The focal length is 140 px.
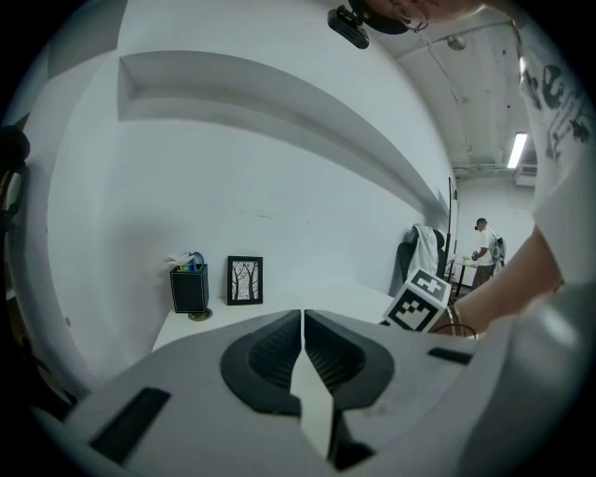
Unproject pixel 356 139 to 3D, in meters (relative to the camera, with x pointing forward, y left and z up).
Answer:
(0.572, -0.276, 0.479)

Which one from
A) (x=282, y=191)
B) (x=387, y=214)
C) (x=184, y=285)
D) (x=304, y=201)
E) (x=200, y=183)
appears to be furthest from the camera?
(x=387, y=214)

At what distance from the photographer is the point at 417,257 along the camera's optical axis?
845mm

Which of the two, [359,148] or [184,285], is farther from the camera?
[359,148]

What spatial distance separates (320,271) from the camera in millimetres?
595

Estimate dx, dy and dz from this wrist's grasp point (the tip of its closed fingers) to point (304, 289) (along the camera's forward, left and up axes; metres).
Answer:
(0.455, -0.016, -0.161)

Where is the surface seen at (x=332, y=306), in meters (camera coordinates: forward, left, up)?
(0.458, -0.119, -0.243)

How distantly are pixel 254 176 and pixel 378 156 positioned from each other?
0.695 meters

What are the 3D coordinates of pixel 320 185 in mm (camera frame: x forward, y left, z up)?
(549, -88, 213)

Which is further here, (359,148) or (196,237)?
(359,148)

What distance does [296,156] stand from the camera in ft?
1.593

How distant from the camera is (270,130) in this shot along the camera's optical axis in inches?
16.74

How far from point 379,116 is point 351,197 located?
40.9 centimetres

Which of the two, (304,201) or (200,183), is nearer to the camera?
(200,183)

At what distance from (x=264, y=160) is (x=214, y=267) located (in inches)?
15.23

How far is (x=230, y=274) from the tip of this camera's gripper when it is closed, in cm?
36.7

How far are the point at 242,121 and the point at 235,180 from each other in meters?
0.215

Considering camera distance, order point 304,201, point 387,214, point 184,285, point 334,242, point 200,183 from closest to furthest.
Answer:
point 184,285 < point 200,183 < point 304,201 < point 334,242 < point 387,214

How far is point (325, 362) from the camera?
0.241ft

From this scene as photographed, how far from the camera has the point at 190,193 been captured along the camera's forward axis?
1.119 feet

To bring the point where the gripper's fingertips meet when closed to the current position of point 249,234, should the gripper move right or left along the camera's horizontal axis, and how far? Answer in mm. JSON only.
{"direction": "left", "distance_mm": 169}

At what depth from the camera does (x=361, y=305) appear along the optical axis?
48.3cm

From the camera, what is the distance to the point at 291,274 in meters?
0.528

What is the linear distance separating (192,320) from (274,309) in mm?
232

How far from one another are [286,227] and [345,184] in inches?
14.10

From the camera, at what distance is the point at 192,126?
305 millimetres

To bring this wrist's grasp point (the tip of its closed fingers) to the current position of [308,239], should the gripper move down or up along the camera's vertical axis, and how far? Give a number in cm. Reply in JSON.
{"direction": "up", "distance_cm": 4.6}
